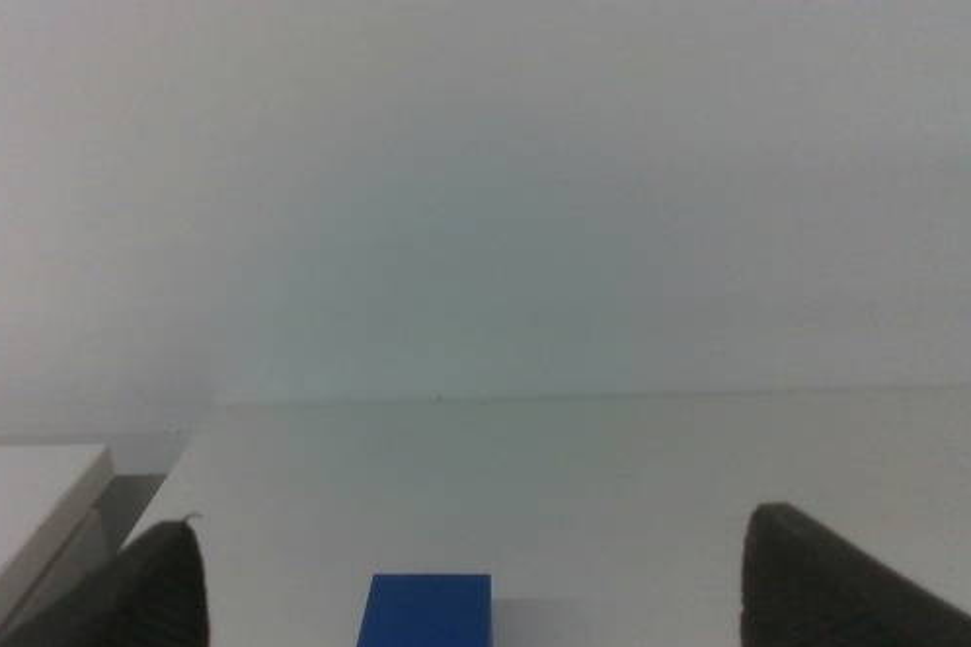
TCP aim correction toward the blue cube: 12 millimetres left; 161 millimetres down.
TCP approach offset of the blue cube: 181 millimetres.
